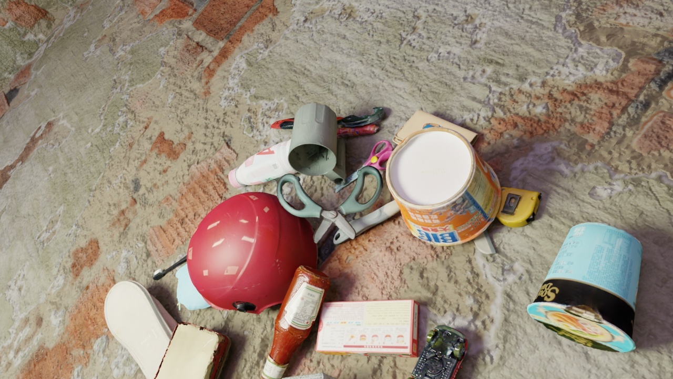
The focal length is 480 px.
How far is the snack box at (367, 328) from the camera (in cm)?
71.5
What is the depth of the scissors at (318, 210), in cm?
79.8
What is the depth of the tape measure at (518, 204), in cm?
68.1
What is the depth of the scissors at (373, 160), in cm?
86.1
